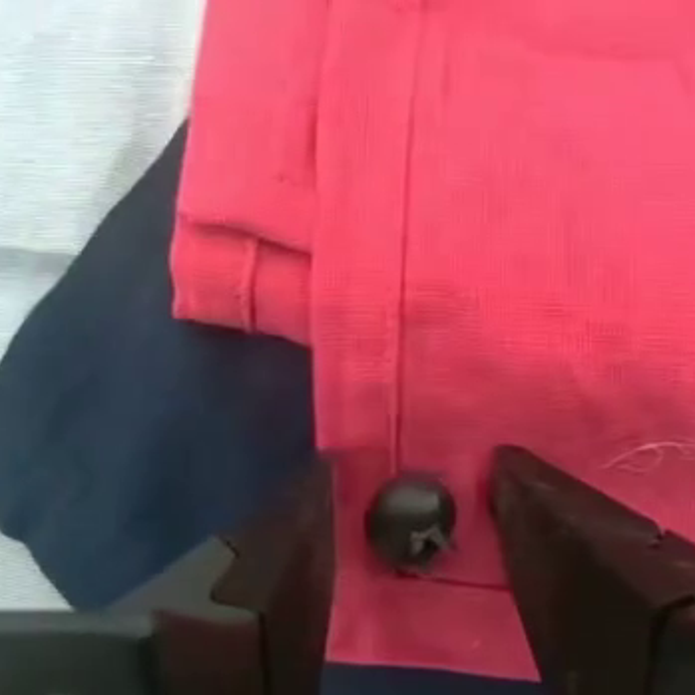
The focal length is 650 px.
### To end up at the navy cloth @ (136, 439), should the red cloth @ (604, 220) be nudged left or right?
Left.

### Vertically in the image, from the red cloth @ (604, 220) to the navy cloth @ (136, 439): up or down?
Down.

